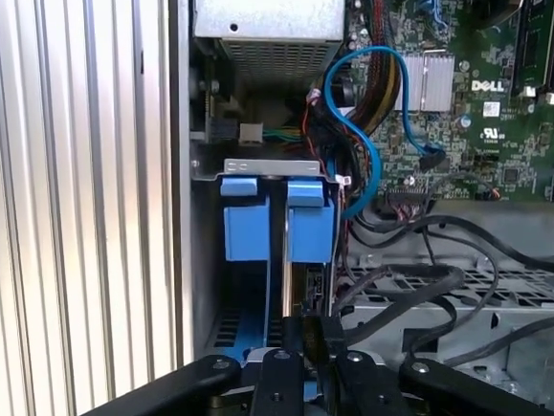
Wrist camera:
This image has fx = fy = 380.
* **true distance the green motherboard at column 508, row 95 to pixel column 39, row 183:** 402 millimetres.
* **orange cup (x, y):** Not in the image.
